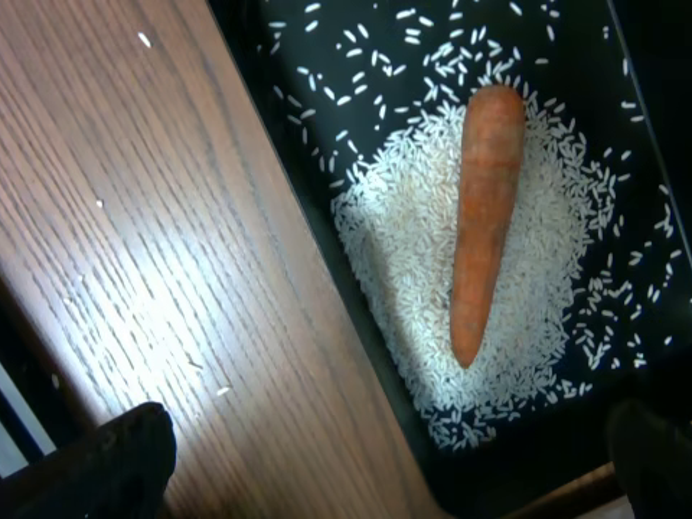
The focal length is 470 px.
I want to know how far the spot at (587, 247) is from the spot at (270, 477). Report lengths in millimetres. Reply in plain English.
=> The direct distance between the spot at (587, 247) and the spot at (270, 477) works out to 200 millimetres.
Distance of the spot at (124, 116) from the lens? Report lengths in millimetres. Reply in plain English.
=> The range from the camera to the spot at (124, 116) is 216 millimetres.
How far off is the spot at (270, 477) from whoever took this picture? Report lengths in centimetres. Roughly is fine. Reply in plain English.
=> The distance between the lens and the spot at (270, 477) is 24 centimetres.
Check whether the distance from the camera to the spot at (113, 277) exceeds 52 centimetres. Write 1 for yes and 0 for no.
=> 0
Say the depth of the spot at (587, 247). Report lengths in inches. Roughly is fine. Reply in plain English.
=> From the viewpoint of this photo, the spot at (587, 247) is 9 inches away.
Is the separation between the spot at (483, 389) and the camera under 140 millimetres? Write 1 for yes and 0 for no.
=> 0
